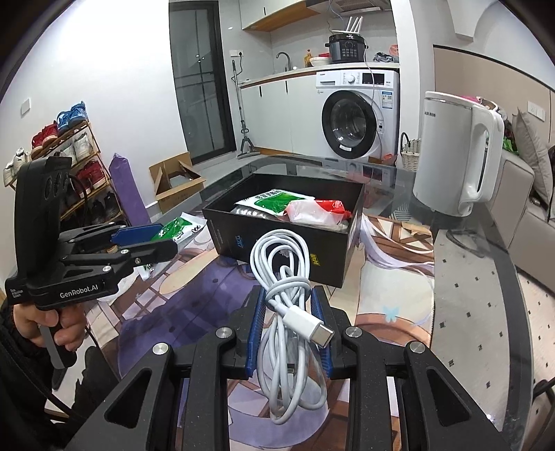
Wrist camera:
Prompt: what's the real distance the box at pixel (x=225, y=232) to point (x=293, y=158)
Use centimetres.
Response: 48.5 centimetres

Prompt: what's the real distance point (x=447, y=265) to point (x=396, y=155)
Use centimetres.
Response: 70.3 centimetres

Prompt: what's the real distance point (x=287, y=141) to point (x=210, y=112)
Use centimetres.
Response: 96.0 centimetres

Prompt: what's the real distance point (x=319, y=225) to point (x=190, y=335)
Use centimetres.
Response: 17.2 centimetres

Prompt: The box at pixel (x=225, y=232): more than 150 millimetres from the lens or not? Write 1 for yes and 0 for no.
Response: 1

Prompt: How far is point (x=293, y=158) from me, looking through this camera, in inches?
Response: Maybe 25.7 inches.

